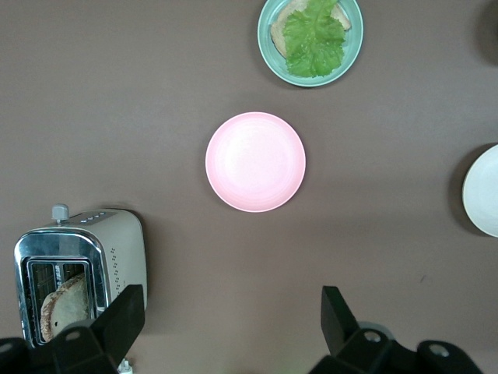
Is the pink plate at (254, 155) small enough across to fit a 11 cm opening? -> no
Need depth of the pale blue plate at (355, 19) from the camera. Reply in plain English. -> It's 56.3 cm away.
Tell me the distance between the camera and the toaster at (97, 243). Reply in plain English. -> It's roughly 48.2 cm from the lens.
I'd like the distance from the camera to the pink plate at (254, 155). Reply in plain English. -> Its depth is about 62.0 cm.
